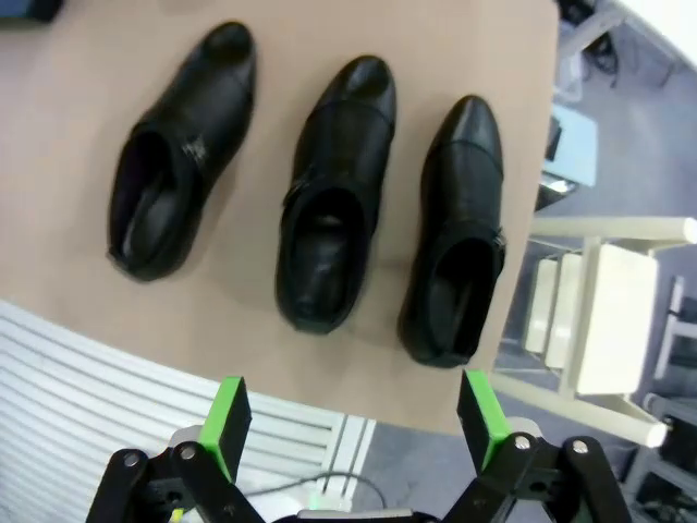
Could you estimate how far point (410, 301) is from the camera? 36.9 centimeters.
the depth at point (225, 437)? 10.7 centimeters.
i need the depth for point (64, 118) 35.5 centimeters.
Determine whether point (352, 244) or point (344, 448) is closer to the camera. Point (352, 244).
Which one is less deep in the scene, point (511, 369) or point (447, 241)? Point (447, 241).
